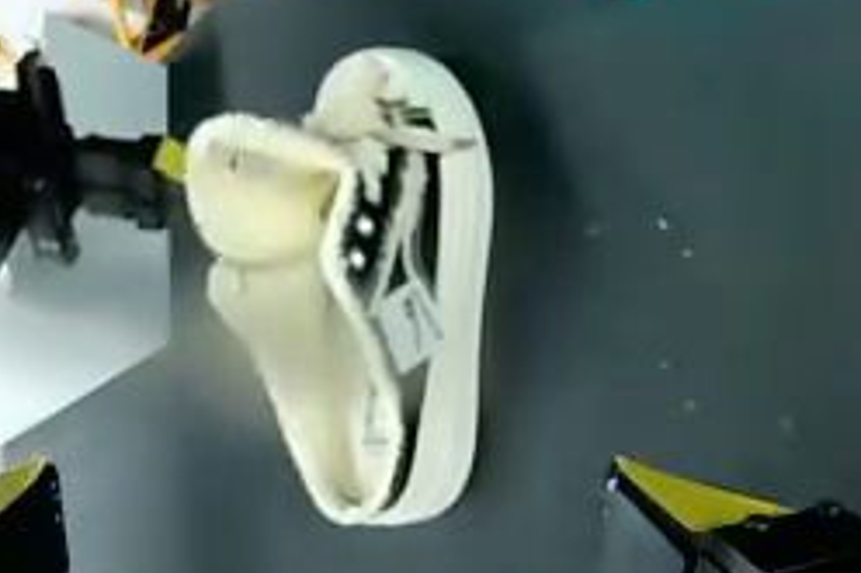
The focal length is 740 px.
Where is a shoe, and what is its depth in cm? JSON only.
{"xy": [366, 300], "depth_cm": 32.7}
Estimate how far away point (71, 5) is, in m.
2.280
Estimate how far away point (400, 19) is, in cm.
47.6
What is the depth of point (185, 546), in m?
0.477
